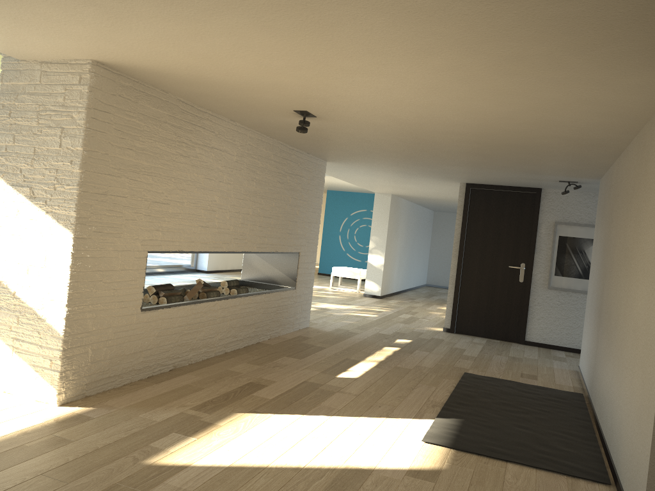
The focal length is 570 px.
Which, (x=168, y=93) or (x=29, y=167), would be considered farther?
(x=168, y=93)

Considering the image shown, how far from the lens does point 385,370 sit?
4.89m

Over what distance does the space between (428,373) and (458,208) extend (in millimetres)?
2975

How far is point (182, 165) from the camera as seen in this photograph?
404 cm

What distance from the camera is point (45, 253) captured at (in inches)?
128

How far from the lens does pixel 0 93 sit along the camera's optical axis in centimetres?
341

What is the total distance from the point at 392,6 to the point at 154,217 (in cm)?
238

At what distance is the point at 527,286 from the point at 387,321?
1881mm

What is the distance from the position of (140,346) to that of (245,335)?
1.49 m

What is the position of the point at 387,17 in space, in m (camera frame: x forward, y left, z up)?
(2.10, -0.22, 0.82)

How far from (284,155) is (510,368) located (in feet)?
9.95

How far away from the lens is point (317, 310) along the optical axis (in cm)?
812

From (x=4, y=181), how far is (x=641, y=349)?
11.7 feet

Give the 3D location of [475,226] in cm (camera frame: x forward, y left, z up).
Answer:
(731, -191, 16)

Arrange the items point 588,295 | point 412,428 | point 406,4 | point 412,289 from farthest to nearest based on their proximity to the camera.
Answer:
1. point 412,289
2. point 588,295
3. point 412,428
4. point 406,4

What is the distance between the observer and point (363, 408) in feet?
12.3

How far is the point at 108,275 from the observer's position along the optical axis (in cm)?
346

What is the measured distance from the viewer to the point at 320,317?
24.6 ft

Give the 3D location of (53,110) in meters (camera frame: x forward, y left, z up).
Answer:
(3.25, 1.57, 0.73)

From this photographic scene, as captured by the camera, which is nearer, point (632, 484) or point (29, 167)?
point (632, 484)

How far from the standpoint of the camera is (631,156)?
3735mm

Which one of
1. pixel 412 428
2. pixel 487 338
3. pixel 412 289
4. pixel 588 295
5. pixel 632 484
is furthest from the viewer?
pixel 412 289
